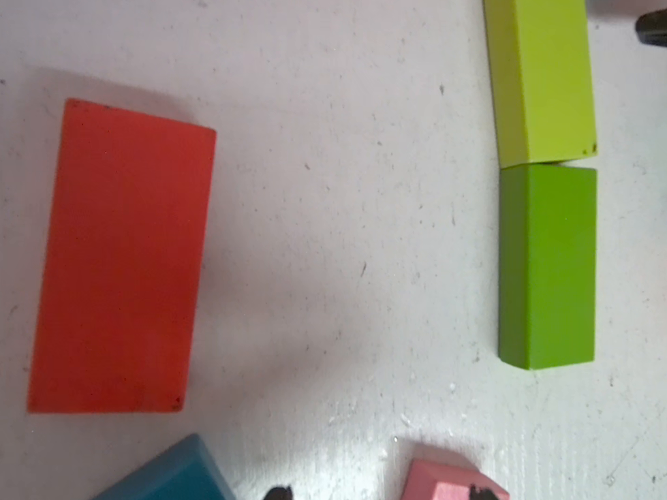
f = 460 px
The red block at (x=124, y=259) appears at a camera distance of 9.8 centimeters.
